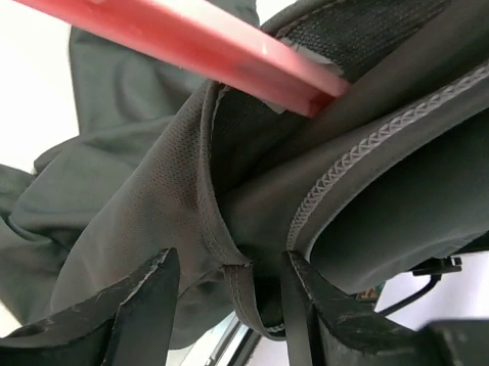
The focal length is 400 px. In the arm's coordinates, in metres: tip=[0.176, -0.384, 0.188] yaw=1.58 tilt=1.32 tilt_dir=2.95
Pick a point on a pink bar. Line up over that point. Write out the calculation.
Pink bar: pixel (149, 15)
Spot straight below the gripper: (228, 258)
Error right in the image ≈ -0.063 m
Error up in the image ≈ 0.026 m
Image right, in the arm's axes = (cos(yaw), sin(yaw)) = (cos(1.58), sin(1.58)) = (-0.009, 1.000)
Image up, in the arm's axes = (-sin(yaw), cos(yaw)) = (-1.000, -0.009)
Move = error right × image right + error up × image up = -0.063 × (-0.009, 1.000) + 0.026 × (-1.000, -0.009) = (-0.025, -0.063) m
Target = tip + move = (0.176, -0.384) + (-0.025, -0.063) = (0.151, -0.447) m
Distance to move = √((-0.025)² + (-0.063)²) = 0.068 m
Lined up to begin with (within 0.02 m)? 0.068 ≥ 0.02, so no
